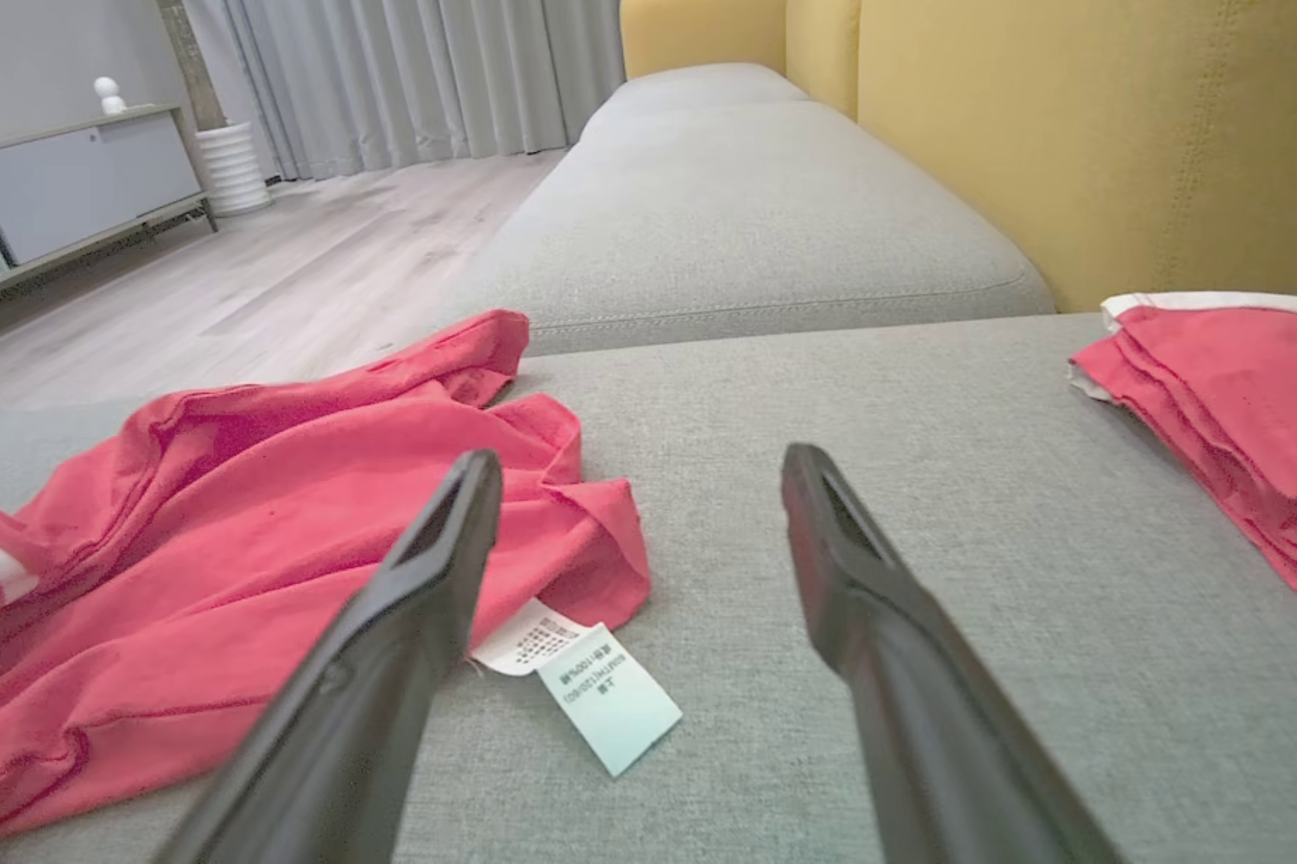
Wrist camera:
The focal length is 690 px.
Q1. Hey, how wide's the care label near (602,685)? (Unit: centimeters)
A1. The care label near (602,685): about 2.4 cm.

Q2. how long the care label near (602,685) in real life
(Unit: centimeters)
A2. Around 3.4 cm, longest side.

